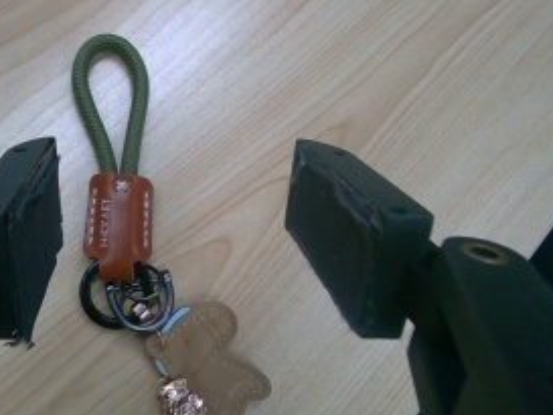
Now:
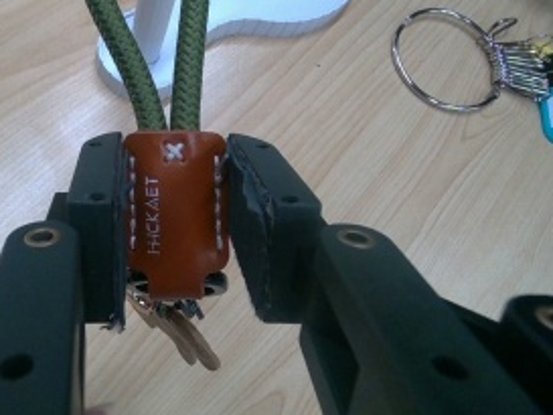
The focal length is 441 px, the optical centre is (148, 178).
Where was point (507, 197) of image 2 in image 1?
[548, 42]
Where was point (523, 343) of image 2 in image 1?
on the gripper
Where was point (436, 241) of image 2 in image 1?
[449, 85]
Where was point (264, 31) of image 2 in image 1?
out of view
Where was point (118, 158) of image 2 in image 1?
on the gripper
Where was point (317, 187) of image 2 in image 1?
[299, 9]
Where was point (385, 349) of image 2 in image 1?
on the gripper
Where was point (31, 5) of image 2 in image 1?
out of view
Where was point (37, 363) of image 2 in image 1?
on the gripper
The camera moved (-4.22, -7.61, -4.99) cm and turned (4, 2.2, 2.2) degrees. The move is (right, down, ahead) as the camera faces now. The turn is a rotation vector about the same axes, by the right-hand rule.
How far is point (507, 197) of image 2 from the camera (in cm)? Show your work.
Same point in image 1: (548, 42)
Lens distortion: small
Corrected for the turn = (548, 42) rotated by (-4, -2.2, -2.2) degrees = (506, 65)
Parallax in y = 65 − 197 = -132 px
Pixels from centre = 65 − 178 = -113 px
Depth = (focal length × move down − pixels from centre × move ahead) / parallax = (441 × (-7.61) − (-113) × (-4.99)) / (-132) = (-3356.01 − 563.87) / (-132) = -3919.88 / (-132) = 29.7 cm
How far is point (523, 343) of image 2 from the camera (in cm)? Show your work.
Same point in image 1: it moves with the camera, so can't triangulate
Depth by eye ≈ 5.9 cm
